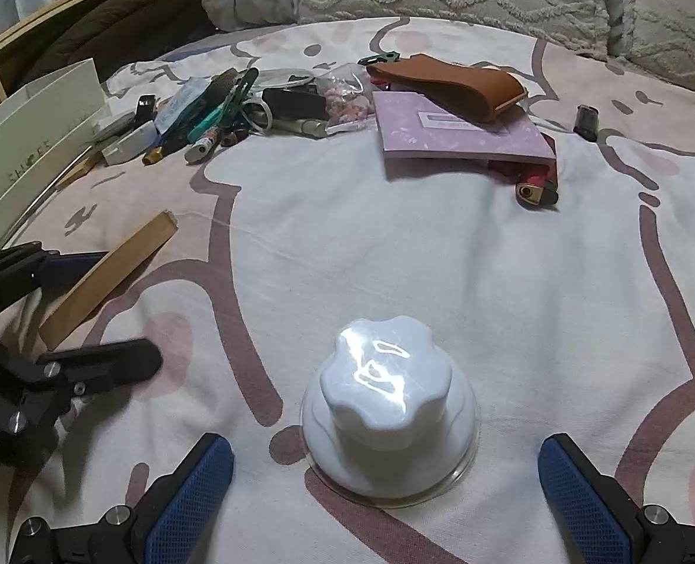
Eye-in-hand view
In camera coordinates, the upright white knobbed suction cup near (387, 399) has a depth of 2.7 inches.
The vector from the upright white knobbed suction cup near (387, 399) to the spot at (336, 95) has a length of 9.1 inches.
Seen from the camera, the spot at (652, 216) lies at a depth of 5.9 inches.
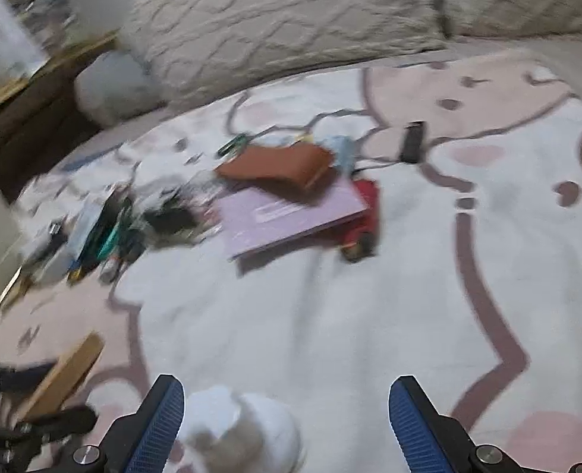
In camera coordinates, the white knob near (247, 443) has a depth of 4.7 inches.
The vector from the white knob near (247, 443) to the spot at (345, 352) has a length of 2.7 inches.
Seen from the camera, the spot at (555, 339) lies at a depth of 5.0 inches.
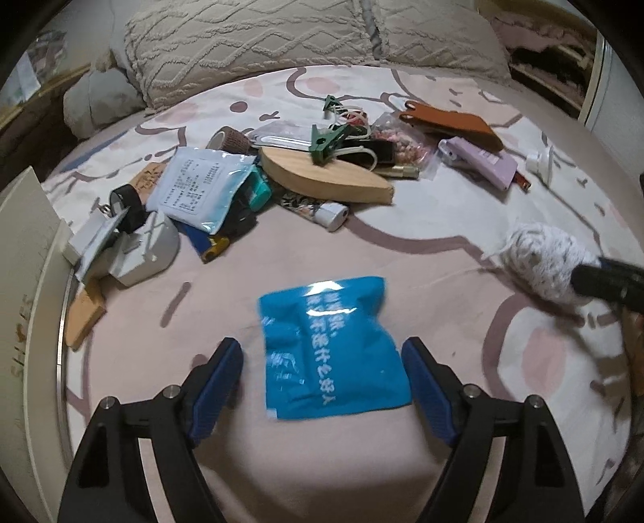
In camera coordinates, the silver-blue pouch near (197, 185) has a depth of 6.4 inches.
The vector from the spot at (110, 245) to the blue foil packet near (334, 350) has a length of 7.7 inches.
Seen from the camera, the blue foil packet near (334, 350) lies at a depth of 4.0 inches.
